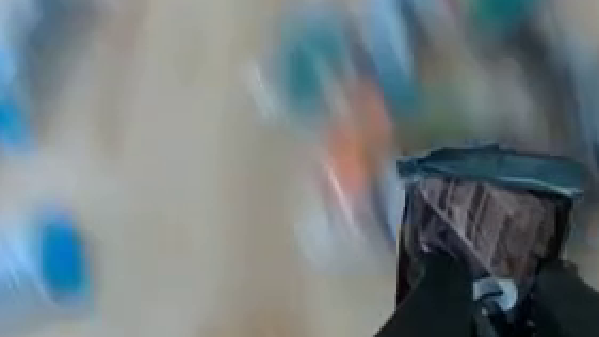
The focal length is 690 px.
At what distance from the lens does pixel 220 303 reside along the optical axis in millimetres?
255

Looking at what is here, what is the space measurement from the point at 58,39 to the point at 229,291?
0.553 feet

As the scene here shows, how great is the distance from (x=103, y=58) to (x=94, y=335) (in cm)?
13.5

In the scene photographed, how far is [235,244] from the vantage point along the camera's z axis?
265mm

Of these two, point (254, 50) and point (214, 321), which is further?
point (254, 50)

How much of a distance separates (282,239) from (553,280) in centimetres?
17.5

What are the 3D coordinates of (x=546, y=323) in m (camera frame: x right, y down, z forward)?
(0.029, 0.018, 0.078)

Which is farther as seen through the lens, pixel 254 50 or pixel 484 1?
pixel 254 50

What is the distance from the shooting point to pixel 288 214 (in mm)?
265

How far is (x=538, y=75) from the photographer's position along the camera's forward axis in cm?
25.2

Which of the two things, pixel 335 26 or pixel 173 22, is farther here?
pixel 173 22

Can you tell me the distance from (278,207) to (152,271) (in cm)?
5.1

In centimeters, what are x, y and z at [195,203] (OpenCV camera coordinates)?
(-3.9, 1.4, 28.0)

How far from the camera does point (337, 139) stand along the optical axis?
27.3 cm

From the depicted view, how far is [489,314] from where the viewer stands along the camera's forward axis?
8.0 cm

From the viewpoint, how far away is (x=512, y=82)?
10.19 inches

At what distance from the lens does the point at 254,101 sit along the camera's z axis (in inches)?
11.74

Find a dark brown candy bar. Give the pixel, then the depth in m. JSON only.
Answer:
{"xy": [487, 216], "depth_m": 0.102}
